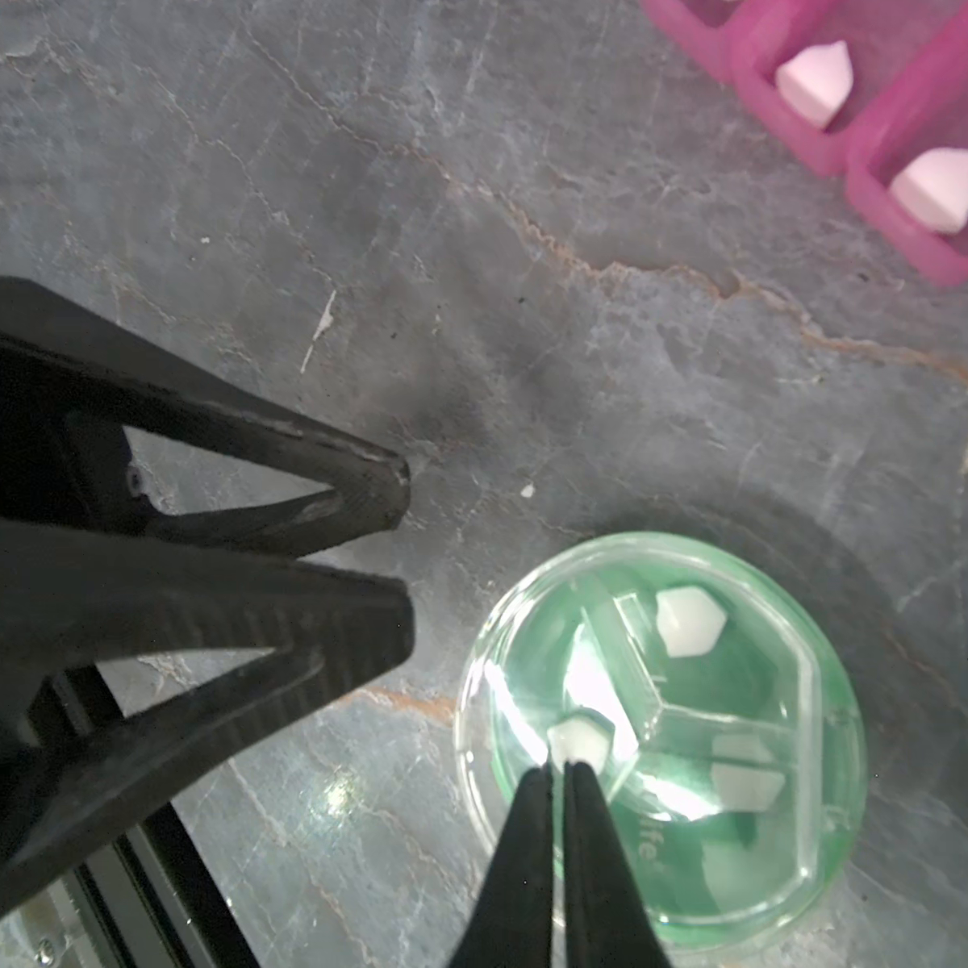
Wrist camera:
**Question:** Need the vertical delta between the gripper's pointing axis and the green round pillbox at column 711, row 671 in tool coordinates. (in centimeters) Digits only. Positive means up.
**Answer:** +1.1

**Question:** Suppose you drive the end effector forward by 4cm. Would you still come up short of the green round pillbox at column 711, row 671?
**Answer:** no

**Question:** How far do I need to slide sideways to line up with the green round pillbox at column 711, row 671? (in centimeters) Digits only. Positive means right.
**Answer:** +2.9

